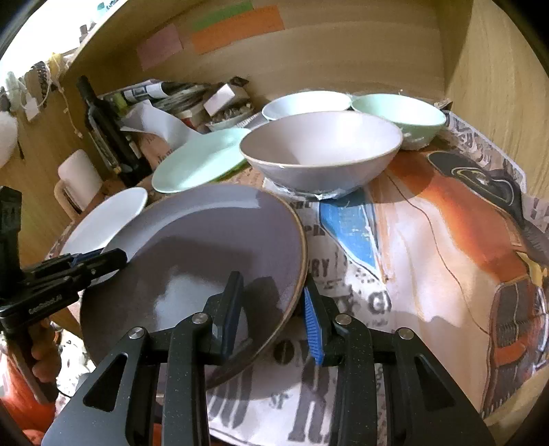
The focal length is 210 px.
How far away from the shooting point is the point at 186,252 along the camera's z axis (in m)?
0.174

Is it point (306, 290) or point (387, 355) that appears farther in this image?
point (306, 290)

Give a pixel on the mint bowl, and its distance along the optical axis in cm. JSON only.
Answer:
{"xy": [401, 117], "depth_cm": 26.5}

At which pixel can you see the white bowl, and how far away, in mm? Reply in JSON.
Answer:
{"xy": [305, 103], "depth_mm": 341}

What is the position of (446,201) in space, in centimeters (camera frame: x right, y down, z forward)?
(15.4, -2.2, 13.4)

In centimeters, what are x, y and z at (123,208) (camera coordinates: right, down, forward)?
(-24.4, -3.2, 29.4)

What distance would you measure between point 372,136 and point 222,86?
321mm

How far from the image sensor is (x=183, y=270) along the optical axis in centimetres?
16.2

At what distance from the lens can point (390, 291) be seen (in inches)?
4.25

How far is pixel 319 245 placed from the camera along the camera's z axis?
0.154 m

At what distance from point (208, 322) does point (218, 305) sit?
14 millimetres

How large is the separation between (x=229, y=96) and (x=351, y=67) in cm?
25.0

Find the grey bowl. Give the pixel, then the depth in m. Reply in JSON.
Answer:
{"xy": [319, 154], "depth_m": 0.245}

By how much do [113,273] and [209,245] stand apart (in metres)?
0.106

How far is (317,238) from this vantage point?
0.522 ft

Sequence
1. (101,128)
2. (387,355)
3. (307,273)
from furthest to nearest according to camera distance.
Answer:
(101,128) > (307,273) > (387,355)

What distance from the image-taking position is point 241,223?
173 millimetres

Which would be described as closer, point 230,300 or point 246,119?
point 230,300

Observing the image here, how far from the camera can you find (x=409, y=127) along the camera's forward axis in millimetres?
186

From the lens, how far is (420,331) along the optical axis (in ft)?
0.283
